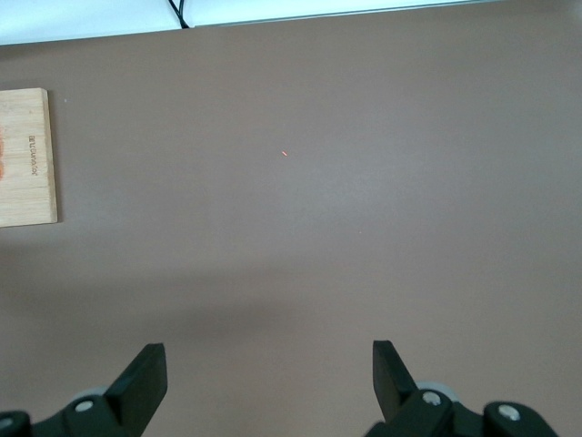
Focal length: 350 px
So how far away from us is pixel (231,421) in this picture?
Answer: 24.3 inches
Pixel (112,273): less than 15 inches from camera? Reply YES or NO.
Answer: NO
From the camera, how far is pixel (285,340)?
Answer: 24.3 inches
Compute the depth of pixel (275,380) in camera coordinates.
Answer: 24.2 inches
what's the real distance pixel (231,421) to pixel (214,330)
Answer: 6.4 inches
